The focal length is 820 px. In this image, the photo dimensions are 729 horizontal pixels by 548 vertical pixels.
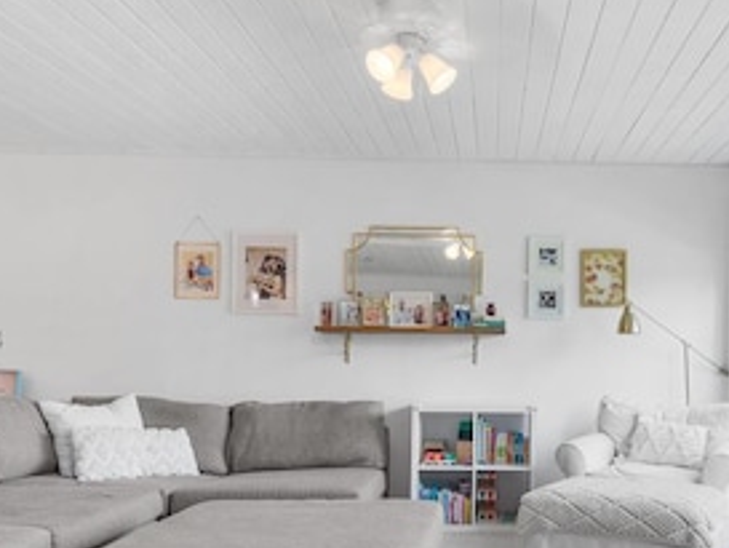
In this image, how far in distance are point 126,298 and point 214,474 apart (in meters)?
1.42

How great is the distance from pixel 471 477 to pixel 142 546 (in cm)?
261

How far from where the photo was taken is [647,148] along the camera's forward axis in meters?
4.86

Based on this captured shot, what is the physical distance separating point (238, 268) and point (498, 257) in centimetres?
168

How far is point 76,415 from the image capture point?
16.2ft

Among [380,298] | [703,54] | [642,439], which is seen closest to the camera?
[703,54]

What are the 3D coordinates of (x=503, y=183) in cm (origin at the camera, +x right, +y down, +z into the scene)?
(93, -59, 539)

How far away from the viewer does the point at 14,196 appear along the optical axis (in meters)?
5.82

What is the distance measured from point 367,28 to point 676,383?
312cm

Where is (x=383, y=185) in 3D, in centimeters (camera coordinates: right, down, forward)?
(16, -57, 550)

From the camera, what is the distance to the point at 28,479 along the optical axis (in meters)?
4.63

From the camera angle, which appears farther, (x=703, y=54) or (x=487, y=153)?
(x=487, y=153)

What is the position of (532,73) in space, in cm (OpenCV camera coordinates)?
(77, -90, 369)

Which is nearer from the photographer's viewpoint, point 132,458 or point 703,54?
point 703,54

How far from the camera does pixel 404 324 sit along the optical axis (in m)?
5.28

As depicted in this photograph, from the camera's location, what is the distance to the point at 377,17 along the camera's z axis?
3145 mm

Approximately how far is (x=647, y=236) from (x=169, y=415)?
3196 millimetres

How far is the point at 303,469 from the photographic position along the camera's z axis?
4915 mm

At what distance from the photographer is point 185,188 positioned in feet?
18.6

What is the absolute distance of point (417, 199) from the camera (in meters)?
5.47

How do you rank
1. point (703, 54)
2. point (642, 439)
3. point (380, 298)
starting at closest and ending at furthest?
point (703, 54) → point (642, 439) → point (380, 298)

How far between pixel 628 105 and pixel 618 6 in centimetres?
119
